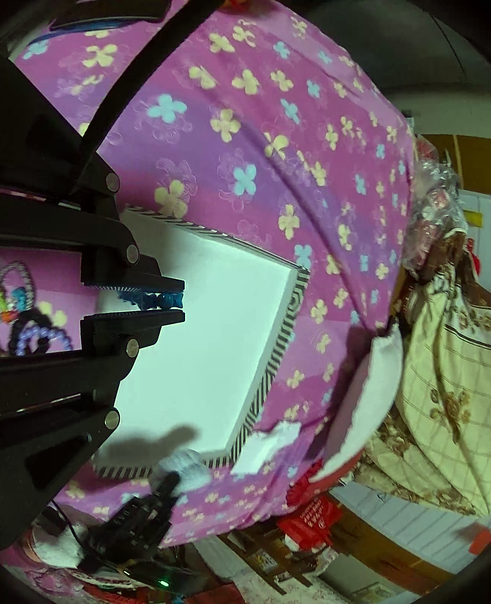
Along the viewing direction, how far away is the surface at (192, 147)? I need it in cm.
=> The surface at (192, 147) sits about 20.3 cm away.
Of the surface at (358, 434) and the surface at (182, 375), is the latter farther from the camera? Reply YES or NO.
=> NO
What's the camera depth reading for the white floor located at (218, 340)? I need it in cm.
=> I'd say 28.4 cm.
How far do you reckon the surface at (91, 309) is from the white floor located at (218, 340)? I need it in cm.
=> About 15.4 cm.
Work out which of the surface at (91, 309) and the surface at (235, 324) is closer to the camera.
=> I'd say the surface at (91, 309).
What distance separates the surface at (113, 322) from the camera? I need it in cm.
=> About 7.4 cm from the camera.
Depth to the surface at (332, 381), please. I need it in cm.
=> It's roughly 47.8 cm from the lens.
